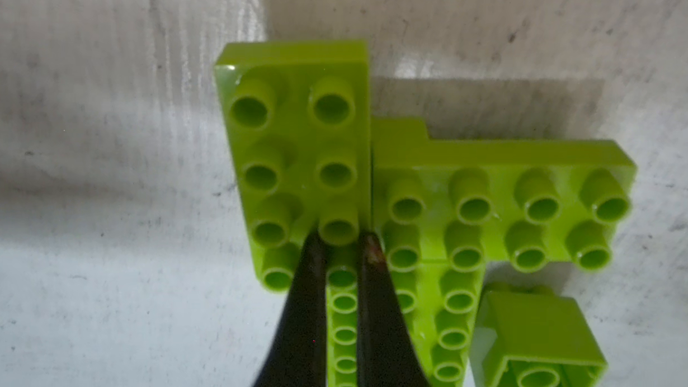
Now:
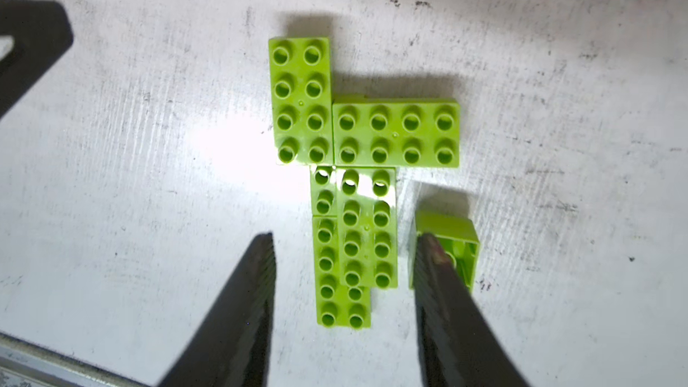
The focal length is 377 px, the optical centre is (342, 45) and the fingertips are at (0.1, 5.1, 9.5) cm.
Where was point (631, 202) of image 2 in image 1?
out of view
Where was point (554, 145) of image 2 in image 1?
out of view
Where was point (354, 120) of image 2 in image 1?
[423, 203]
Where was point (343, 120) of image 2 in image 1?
[400, 204]
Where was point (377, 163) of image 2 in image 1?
[459, 266]
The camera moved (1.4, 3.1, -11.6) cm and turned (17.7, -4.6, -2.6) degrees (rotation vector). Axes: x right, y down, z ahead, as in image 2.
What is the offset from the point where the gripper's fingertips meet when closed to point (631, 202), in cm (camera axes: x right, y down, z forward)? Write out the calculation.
Match in image 1: out of view, so can't triangulate
Estimated depth ≈ 20.4 cm
Right of the camera ≈ 15.6 cm
Down from the camera ≈ 8.0 cm
Offset = (right, down, depth) - fingertips = (15.6, 8.0, 20.4) - (0.1, 5.1, 9.5) = (15.5, 2.9, 10.9) cm
Between the fingers? no
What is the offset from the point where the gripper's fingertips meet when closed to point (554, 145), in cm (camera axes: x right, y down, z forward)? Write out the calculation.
Match in image 1: out of view, so can't triangulate
Estimated depth ≈ 20.5 cm
Right of the camera ≈ 11.5 cm
Down from the camera ≈ 5.1 cm
Offset = (right, down, depth) - fingertips = (11.5, 5.1, 20.5) - (0.1, 5.1, 9.5) = (11.4, 0.0, 11.0) cm
Between the fingers? no
